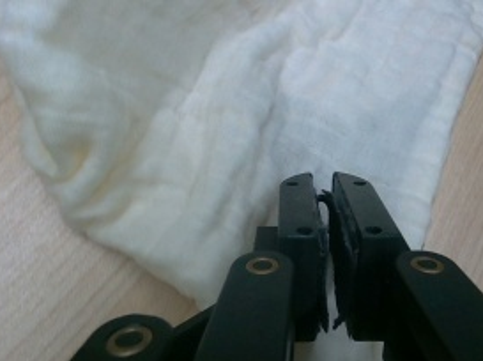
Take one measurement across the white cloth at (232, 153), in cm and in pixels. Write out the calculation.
Real size ≈ 12.5 cm
Edges: (25, 153), (444, 153)
Size in pixels = 444 - 25 = 419 px
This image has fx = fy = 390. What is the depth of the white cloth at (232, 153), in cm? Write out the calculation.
Distance from the camera = focal length · real size / size in pixels = 390 · 12.5 / 419 = 11.6 cm
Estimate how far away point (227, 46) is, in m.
0.122
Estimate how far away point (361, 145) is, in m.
0.123
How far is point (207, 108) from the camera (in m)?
0.114
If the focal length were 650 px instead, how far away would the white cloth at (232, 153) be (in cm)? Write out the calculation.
Distance from the camera = focal length · real size / size in pixels = 650 · 12.5 / 419 = 19.4 cm
